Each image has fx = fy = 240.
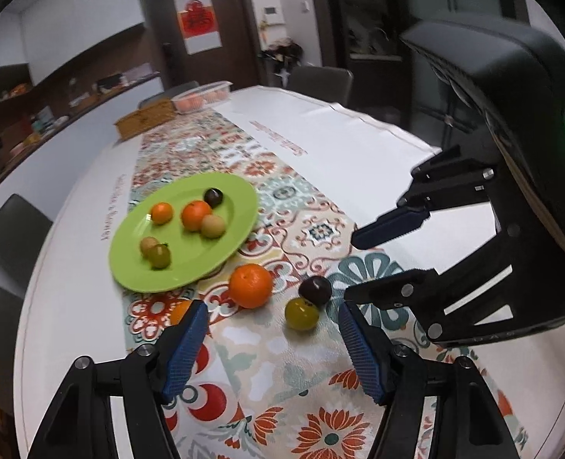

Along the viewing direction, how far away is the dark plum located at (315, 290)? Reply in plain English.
Around 19.3 cm.
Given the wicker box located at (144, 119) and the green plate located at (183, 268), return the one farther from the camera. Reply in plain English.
The more distant is the wicker box.
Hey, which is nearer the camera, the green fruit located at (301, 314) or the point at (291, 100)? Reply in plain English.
The green fruit located at (301, 314), it seems.
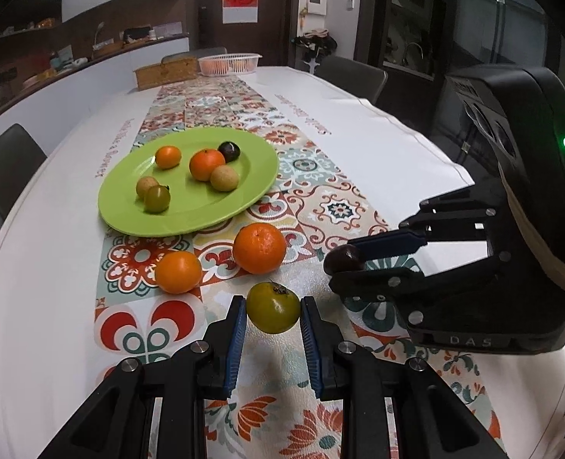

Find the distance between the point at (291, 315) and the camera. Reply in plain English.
I'd estimate 11.3 cm.
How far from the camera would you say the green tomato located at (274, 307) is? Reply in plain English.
Estimated at 11.0 cm.
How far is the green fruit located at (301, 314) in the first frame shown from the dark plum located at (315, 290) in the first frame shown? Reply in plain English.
Roughly 2.6 cm.
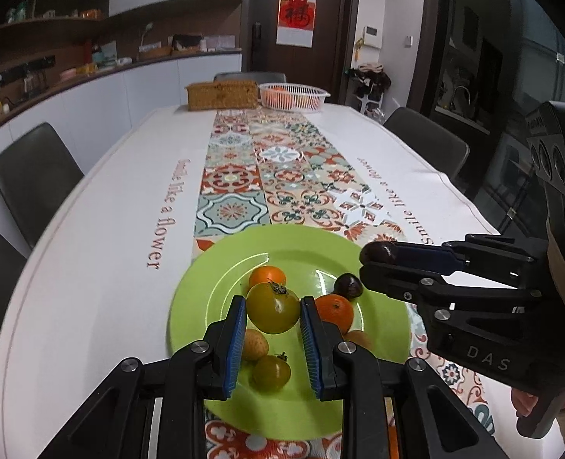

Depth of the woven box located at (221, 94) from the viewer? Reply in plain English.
Roughly 71.9 cm.
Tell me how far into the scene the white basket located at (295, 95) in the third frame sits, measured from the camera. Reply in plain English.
Maybe 74.5 cm.
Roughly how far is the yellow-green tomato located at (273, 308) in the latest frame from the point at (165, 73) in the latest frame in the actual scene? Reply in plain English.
Just about 186.0 cm.
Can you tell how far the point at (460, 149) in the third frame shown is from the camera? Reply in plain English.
Estimated at 48.5 cm.
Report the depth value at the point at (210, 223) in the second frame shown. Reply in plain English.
I'd say 19.2 cm.
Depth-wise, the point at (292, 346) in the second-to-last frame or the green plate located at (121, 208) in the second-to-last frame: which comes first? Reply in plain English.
The point at (292, 346) in the second-to-last frame sits closer.
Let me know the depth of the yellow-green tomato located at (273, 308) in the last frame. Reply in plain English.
Approximately 11.0 cm.
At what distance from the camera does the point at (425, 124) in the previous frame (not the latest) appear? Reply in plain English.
119.7 cm from the camera.
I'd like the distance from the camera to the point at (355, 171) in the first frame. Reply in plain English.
Estimated at 35.1 cm.
